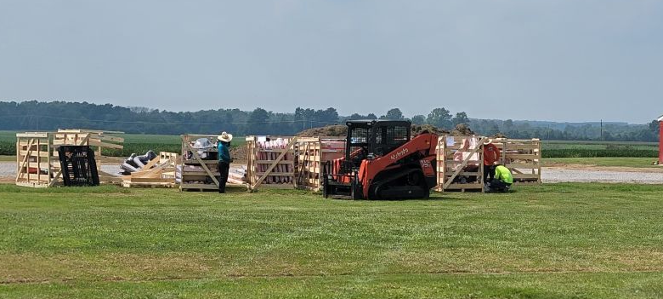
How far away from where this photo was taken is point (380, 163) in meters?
28.4

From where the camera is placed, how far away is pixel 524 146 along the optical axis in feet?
122

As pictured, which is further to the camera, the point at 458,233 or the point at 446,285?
the point at 458,233

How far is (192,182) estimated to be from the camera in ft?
106

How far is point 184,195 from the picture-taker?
30.4m

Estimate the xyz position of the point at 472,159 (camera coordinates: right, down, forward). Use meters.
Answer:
(4.19, 0.30, 32.81)

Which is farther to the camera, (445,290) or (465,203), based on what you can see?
(465,203)

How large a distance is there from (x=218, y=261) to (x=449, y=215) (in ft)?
28.7

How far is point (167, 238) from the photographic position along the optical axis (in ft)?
56.9

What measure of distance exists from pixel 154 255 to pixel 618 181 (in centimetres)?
2836

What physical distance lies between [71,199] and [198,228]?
945 centimetres

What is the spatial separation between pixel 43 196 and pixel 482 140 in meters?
12.6

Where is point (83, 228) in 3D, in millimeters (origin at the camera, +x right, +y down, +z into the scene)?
(-4012, 1283, 18214)

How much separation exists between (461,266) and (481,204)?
12437 millimetres

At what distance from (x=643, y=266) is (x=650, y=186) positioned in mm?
21280

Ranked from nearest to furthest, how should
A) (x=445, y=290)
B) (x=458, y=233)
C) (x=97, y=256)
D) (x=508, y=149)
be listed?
(x=445, y=290) → (x=97, y=256) → (x=458, y=233) → (x=508, y=149)

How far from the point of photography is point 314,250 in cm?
1610

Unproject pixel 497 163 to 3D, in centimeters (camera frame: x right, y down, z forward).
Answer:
(518, 45, 3429)

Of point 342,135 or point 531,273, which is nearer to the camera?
point 531,273

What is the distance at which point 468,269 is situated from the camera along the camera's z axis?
1426 centimetres

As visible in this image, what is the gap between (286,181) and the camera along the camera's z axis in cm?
3373

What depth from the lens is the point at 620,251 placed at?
16263 millimetres

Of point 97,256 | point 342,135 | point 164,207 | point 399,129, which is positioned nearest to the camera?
point 97,256
